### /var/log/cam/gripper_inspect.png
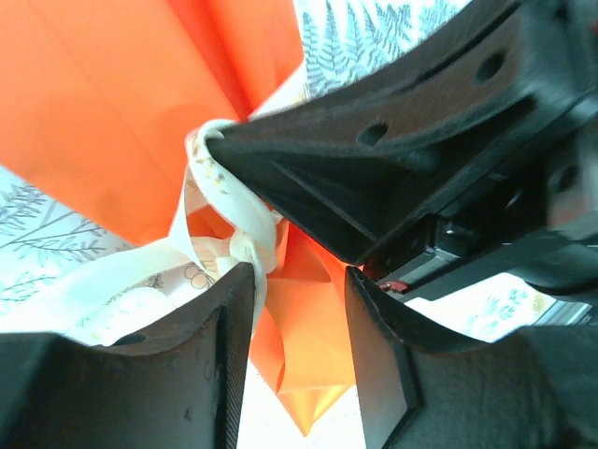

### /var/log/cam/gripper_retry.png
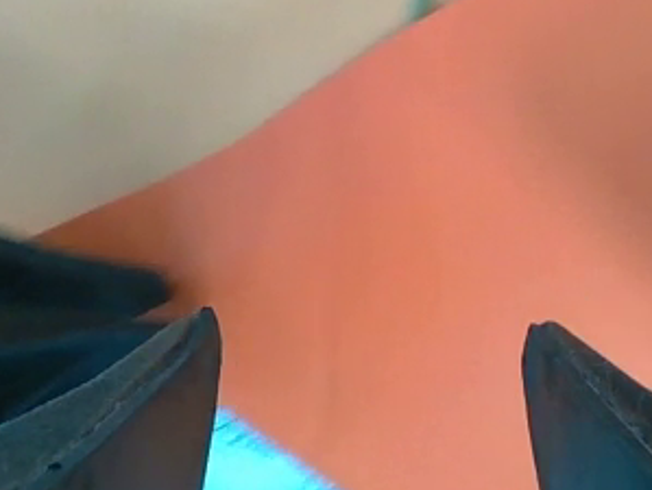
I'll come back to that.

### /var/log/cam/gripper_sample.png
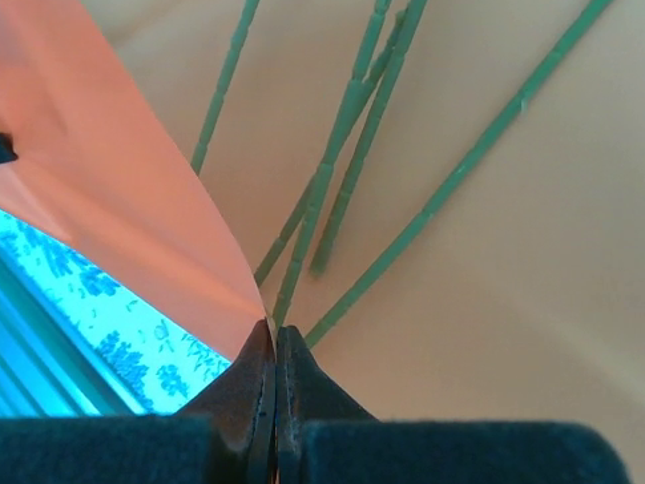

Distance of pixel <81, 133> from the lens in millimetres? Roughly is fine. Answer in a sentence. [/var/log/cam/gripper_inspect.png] The image puts pixel <81, 133> at a depth of 146 millimetres.
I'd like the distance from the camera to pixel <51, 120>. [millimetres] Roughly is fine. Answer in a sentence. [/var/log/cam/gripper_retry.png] Measured from the camera, pixel <51, 120> is 350 millimetres away.
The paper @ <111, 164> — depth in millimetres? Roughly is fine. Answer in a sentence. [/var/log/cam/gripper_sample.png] The paper @ <111, 164> sits 190 millimetres from the camera.
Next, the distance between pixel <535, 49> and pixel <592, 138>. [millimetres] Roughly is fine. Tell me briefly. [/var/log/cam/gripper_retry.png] Straight-line distance, pixel <535, 49> to pixel <592, 138>: 30 millimetres.
